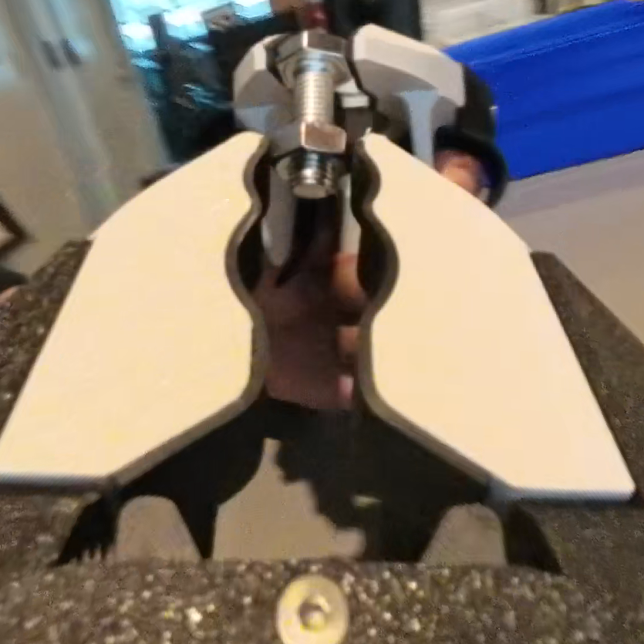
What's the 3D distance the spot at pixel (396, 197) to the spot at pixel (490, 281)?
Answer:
2.3 cm
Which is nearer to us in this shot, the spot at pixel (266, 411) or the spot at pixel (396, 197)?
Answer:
The spot at pixel (396, 197)
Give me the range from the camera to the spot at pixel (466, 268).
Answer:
8.9 cm
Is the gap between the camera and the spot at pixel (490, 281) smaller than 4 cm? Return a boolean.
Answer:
False
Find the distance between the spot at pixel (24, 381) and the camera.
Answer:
7.4 cm
